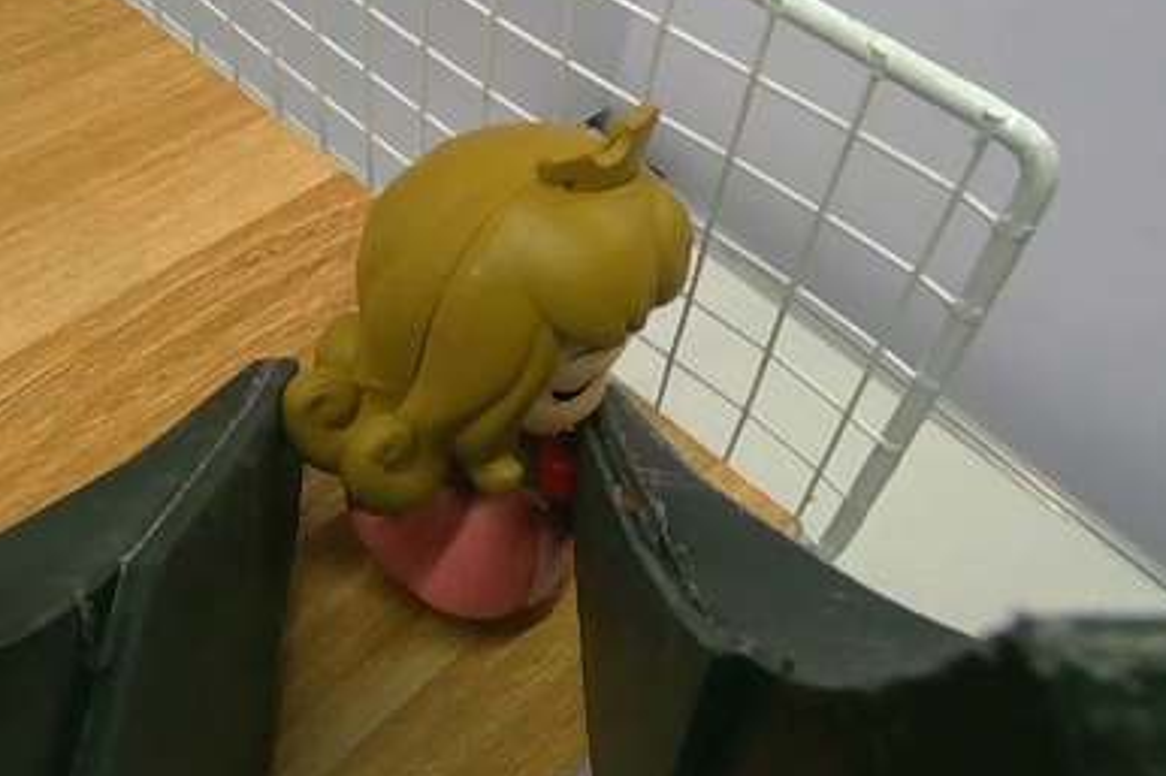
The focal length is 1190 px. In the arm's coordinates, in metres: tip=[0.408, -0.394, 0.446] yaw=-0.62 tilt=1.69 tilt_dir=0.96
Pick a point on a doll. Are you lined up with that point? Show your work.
Doll: at (524, 249)
Spot straight below the gripper: (434, 400)
Gap right in the picture ≈ 0.007 m
Gap up in the picture ≈ -0.013 m (measured parallel to the ground, though from here the point appears above the landing spot)
Picture right, in the arm's axes = (cos(yaw), sin(yaw)) = (cos(-0.62), sin(-0.62)) = (0.814, -0.581)
Picture up, in the arm's axes = (-sin(yaw), cos(yaw)) = (0.581, 0.814)
Move = gap right · picture right + gap up · picture up = 0.007 · (0.814, -0.581) + (-0.013) · (0.581, 0.814) = (-0.002, -0.015) m
New position = tip + move = (0.408, -0.394) + (-0.002, -0.015) = (0.406, -0.409) m
Length of the move = √((-0.002)² + (-0.015)²) = 0.015 m
Lined up (within 0.02 m)? 0.015 < 0.02, so yes
